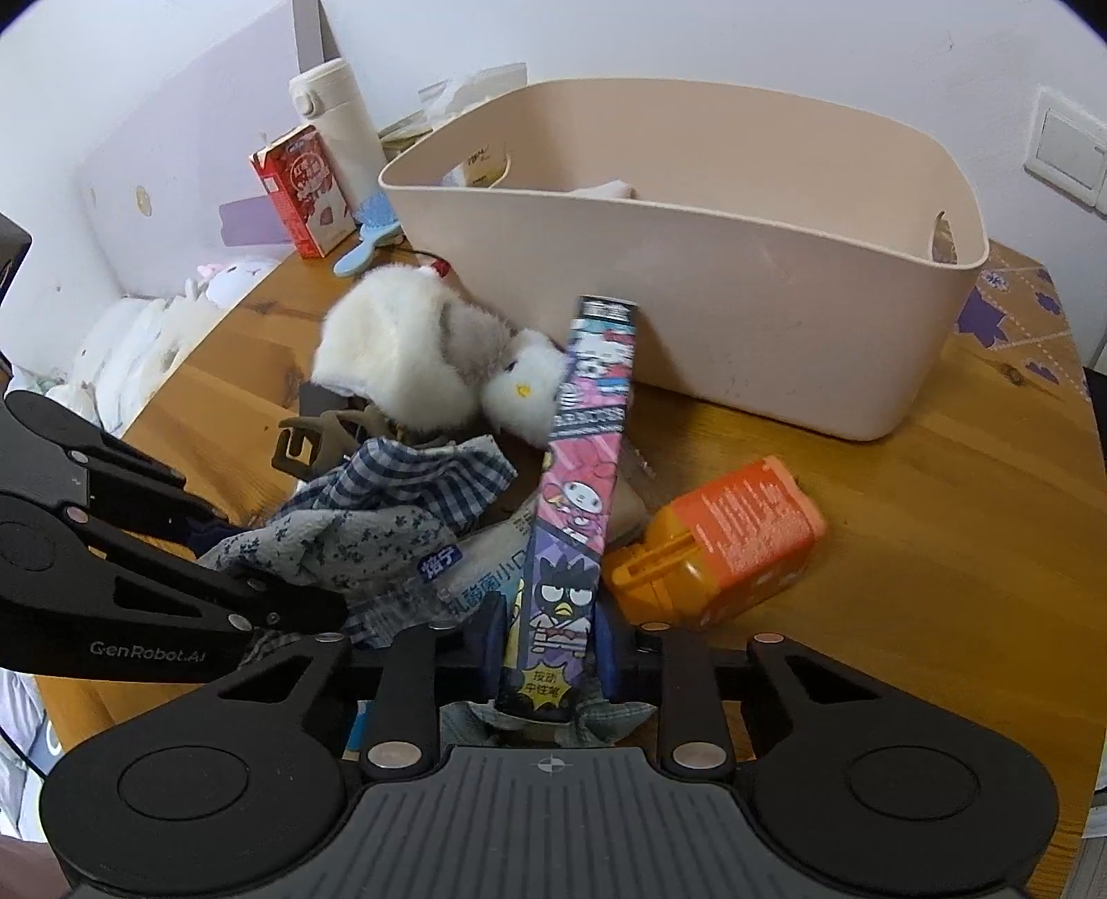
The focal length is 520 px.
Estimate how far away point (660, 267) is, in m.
0.17
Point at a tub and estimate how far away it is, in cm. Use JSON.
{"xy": [692, 291], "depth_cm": 17.6}
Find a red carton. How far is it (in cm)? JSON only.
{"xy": [304, 193], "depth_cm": 37.2}
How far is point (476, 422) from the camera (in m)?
0.23
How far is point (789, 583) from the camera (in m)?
0.18
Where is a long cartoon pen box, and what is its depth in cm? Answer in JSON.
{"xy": [581, 498], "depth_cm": 13.7}
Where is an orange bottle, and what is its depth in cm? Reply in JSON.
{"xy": [727, 545], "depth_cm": 15.6}
